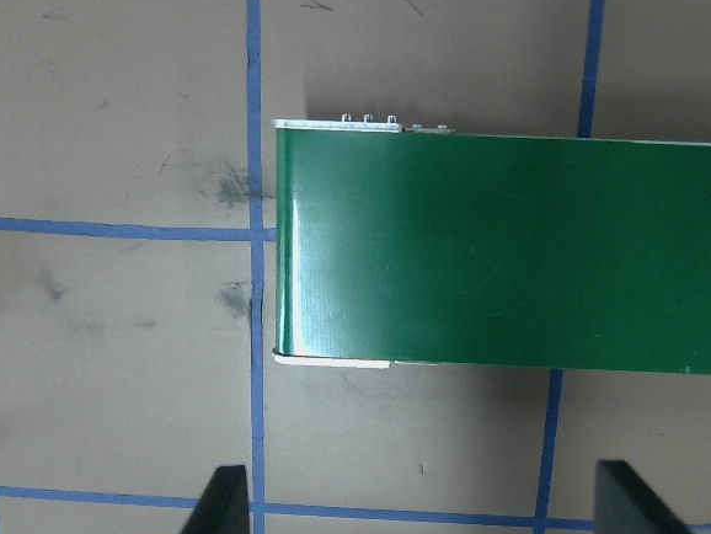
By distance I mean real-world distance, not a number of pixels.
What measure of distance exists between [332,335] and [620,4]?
0.305 meters

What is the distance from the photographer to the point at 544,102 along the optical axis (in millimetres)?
409

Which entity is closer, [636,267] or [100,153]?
[636,267]

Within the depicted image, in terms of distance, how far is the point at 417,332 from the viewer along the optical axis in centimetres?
37.6

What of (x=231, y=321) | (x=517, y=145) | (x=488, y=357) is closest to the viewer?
(x=517, y=145)

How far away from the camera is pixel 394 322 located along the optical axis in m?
0.376

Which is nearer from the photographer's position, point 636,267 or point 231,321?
point 636,267

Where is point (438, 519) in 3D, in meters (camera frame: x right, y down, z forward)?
(0.071, 0.216, 0.483)

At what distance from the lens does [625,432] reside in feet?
1.494

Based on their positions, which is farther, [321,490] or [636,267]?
[321,490]

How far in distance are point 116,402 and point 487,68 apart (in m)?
0.398

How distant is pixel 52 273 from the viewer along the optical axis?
1.516ft

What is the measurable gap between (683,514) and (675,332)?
0.676 feet

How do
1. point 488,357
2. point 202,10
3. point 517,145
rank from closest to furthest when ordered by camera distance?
point 517,145 → point 488,357 → point 202,10

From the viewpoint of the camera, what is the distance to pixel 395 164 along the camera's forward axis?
1.168 ft

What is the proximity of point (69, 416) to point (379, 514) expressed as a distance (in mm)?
276

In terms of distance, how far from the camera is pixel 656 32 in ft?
1.292

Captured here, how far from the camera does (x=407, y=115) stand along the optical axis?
41.8cm

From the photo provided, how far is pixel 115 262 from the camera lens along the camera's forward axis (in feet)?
1.498

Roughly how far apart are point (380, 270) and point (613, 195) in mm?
153

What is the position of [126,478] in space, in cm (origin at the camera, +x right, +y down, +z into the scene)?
(-19.7, 18.2, 49.6)

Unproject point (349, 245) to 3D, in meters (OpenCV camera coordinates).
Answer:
(-0.004, -0.014, 0.368)

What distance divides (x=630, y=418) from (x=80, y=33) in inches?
20.34
